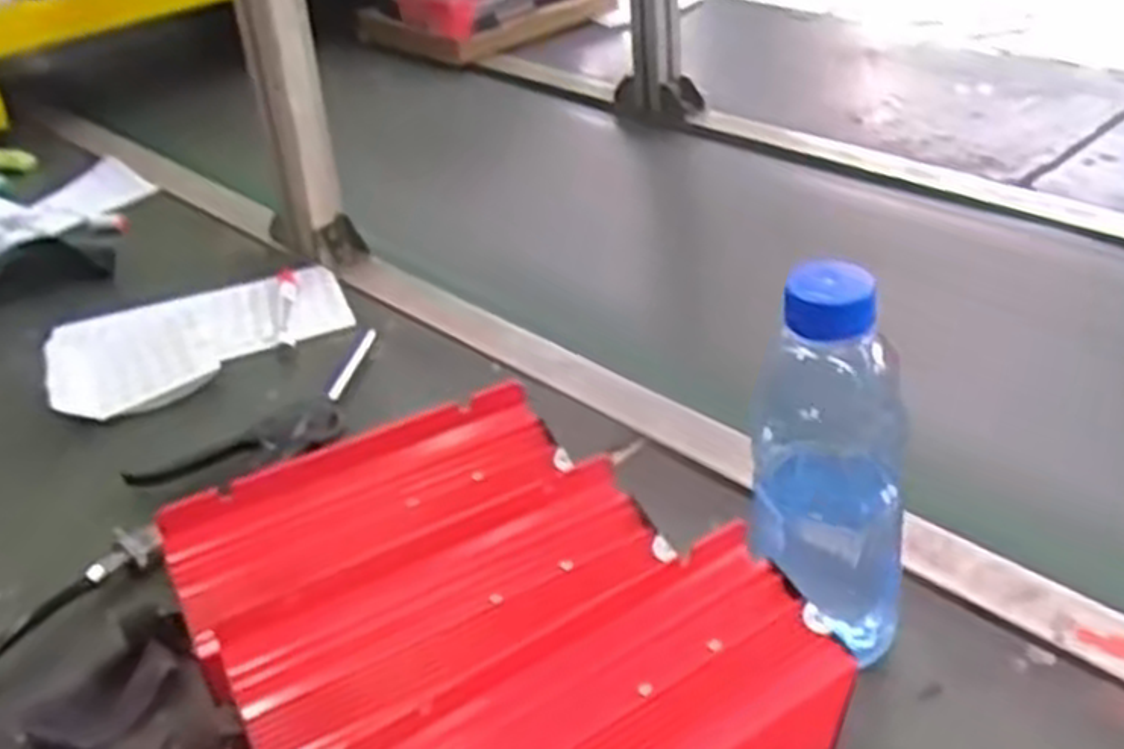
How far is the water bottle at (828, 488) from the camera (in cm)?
55.8
